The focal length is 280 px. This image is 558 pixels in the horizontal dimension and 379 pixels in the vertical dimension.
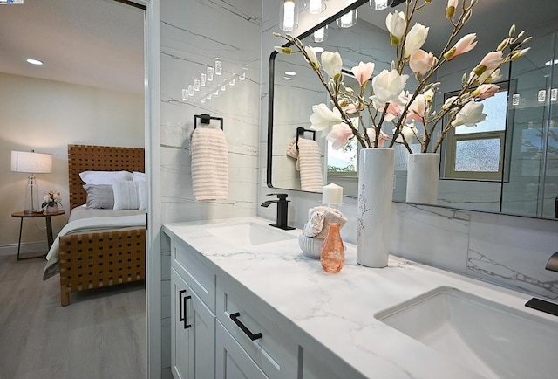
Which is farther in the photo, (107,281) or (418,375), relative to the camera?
(107,281)

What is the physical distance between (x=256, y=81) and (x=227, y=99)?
254mm

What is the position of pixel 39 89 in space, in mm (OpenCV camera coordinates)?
(-3277, -1367, 3871)

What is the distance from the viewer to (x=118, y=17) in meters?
2.26

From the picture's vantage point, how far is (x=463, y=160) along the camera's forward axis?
2.86 feet

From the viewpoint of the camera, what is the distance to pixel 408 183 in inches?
39.2

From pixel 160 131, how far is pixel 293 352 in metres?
1.32

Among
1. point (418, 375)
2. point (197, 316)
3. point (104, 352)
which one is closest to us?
point (418, 375)

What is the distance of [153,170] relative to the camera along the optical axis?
1.52 m

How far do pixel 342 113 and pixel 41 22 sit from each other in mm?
2848

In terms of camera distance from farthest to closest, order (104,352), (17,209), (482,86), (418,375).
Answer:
(17,209)
(104,352)
(482,86)
(418,375)

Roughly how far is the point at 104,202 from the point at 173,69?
281 centimetres

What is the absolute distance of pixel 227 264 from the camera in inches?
35.0

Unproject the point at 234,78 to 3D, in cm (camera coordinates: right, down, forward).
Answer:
(-28, -68, 174)

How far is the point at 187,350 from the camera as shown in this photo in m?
1.29

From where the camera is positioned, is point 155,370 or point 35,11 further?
point 35,11

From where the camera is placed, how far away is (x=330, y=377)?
1.67ft

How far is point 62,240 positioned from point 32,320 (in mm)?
644

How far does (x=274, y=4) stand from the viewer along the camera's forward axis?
67.0 inches

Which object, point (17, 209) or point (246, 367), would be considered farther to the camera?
point (17, 209)

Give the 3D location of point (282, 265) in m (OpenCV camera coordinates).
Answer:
(0.01, 0.24, 0.89)

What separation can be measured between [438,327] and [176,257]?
116cm

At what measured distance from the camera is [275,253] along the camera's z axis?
1011 mm
